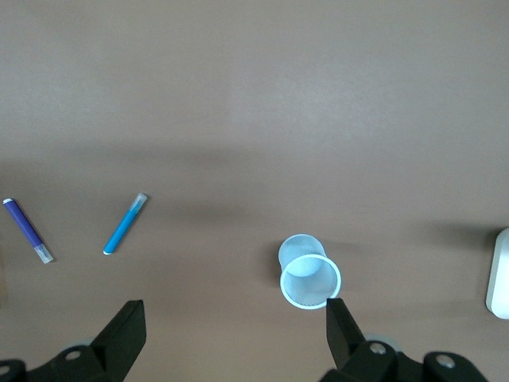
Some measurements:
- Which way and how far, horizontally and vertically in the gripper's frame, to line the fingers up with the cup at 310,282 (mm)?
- 107 mm right, 136 mm down.
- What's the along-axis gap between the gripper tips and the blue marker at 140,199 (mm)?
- Approx. 374 mm.
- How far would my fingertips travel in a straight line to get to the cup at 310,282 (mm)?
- Approx. 391 mm.
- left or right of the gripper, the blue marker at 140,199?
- Left.
